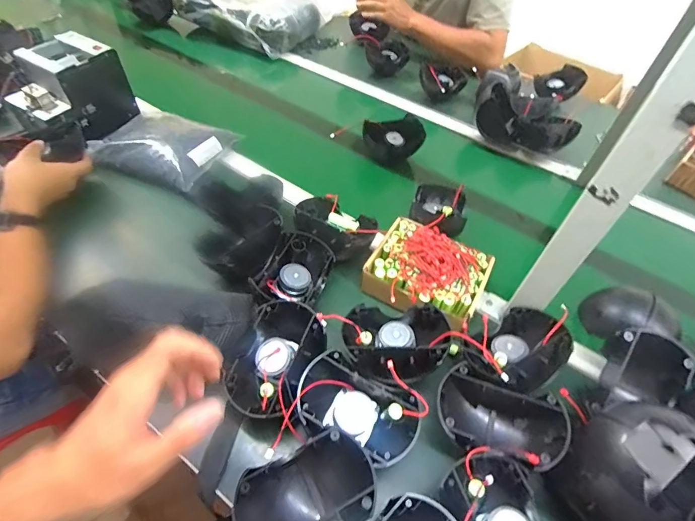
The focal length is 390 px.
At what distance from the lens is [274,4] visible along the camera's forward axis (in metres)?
1.227

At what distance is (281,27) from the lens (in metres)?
1.114

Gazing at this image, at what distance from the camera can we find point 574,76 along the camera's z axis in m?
1.028

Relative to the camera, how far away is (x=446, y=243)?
0.601 m

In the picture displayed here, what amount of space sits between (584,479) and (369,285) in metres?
0.328

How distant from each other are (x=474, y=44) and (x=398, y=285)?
0.875 m

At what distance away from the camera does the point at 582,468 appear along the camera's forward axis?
1.326 feet

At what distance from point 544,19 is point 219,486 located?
2543 millimetres

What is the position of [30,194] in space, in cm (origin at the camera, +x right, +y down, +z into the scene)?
(-53.0, -11.1, 65.7)

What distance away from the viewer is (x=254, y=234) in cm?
58.5

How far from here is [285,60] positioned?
3.829 ft

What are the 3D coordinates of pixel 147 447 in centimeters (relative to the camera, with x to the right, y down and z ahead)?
(-14.2, 13.4, 28.0)

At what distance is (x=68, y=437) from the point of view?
0.940 ft

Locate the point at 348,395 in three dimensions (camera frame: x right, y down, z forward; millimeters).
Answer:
(2, 218, 636)

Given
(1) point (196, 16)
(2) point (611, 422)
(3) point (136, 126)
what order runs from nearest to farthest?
(2) point (611, 422) < (3) point (136, 126) < (1) point (196, 16)

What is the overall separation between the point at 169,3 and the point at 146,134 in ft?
2.609

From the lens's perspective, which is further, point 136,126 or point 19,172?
point 136,126

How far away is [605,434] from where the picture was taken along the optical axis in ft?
1.331

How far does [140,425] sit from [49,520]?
0.085 meters

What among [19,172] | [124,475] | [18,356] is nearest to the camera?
[124,475]

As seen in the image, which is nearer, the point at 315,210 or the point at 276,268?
the point at 276,268

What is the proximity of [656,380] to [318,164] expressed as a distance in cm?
98.4

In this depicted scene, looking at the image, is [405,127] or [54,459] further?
[405,127]
